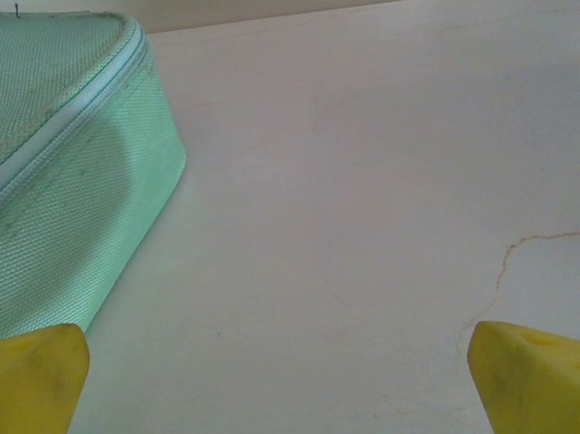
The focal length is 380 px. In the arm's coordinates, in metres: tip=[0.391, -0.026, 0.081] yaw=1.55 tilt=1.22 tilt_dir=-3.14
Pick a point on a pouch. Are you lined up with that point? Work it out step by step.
Pouch: pixel (47, 163)
Going straight down, the gripper lands at: (290, 418)
Gap right in the image: about -0.079 m
Gap up in the image: about 0.062 m
Image right, in the arm's axes = (cos(yaw), sin(yaw)) = (cos(1.55), sin(1.55)) = (0.021, 1.000)
Image up, in the arm's axes = (-sin(yaw), cos(yaw)) = (-1.000, 0.021)
Move = gap right * image right + gap up * image up = -0.079 * (0.021, 1.000) + 0.062 * (-1.000, 0.021) = (-0.064, -0.078) m
New position = tip + move = (0.391, -0.026) + (-0.064, -0.078) = (0.327, -0.104) m
Distance to move = sqrt((-0.064)^2 + (-0.078)^2) = 0.101 m
Lined up (within 0.02 m)? 0.101 >= 0.02, so no
